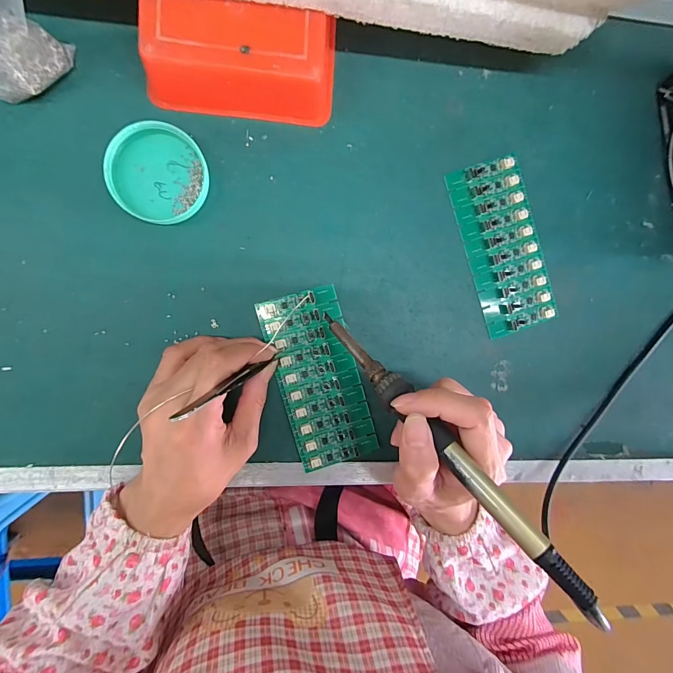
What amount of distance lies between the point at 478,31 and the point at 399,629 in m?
0.412

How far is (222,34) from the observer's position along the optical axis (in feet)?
0.733

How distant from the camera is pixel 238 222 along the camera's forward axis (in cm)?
27.2

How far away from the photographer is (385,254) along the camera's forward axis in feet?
0.942

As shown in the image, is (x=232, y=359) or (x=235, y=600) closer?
(x=232, y=359)

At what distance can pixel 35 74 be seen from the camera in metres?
0.236

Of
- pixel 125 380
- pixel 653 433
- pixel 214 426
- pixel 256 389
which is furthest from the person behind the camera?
pixel 653 433

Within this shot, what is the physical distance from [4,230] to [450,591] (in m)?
0.420

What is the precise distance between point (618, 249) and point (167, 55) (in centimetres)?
37.1

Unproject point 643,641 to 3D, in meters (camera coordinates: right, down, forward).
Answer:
(1.170, 1.162, 1.362)

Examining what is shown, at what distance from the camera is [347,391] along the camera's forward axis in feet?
0.945

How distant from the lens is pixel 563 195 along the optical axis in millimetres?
298

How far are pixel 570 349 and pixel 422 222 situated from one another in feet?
0.558

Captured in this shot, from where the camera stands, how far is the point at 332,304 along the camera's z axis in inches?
11.17

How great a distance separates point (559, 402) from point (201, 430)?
29.4 centimetres

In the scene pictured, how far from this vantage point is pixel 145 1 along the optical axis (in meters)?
0.217

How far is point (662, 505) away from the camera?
130.4 cm

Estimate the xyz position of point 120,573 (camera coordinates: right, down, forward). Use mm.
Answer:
(-134, 148, 222)

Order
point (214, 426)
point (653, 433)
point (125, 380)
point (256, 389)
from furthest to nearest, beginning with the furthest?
1. point (653, 433)
2. point (125, 380)
3. point (256, 389)
4. point (214, 426)

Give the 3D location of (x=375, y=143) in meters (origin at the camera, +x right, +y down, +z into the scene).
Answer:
(0.030, -0.150, 0.279)

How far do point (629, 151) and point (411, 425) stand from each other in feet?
1.012

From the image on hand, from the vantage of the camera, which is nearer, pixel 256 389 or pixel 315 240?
pixel 256 389

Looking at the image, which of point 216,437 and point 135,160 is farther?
point 135,160
